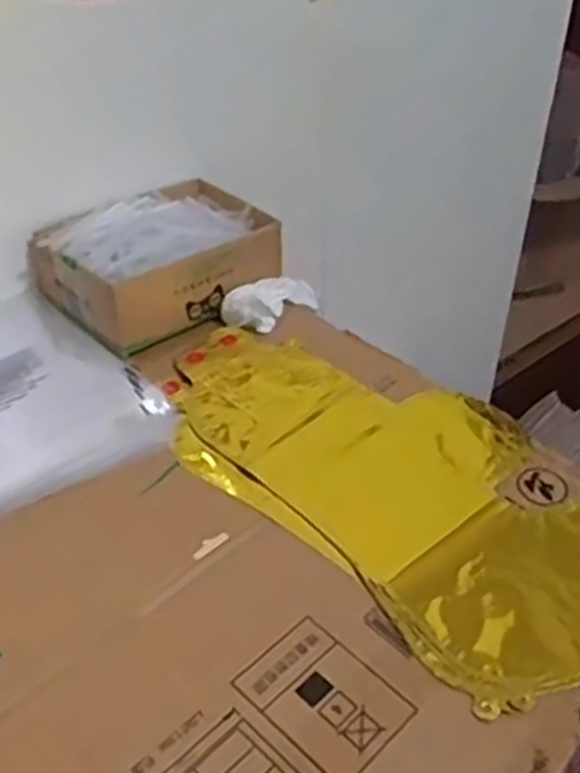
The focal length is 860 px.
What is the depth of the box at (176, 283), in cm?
77.1
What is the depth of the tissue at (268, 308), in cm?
79.3
